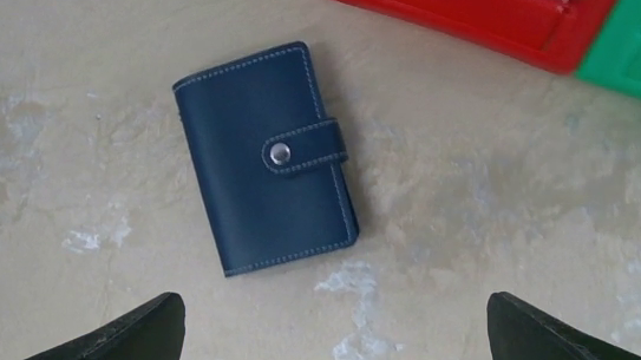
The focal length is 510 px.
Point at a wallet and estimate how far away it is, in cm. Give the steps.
Position in the image: (266, 144)
Edge pixels: (242, 59), (297, 259)
Apparent span = √((297 − 242)² + (259 − 59)²) = 207 px
True span ≈ 10.3 cm
Depth = focal length × true span / apparent span = 510 × 10.3 / 207 = 25.4 cm
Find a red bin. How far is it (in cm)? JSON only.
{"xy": [527, 6], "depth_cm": 20.5}
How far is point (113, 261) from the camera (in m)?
0.29
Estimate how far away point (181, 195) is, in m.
0.28
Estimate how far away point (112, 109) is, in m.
0.29
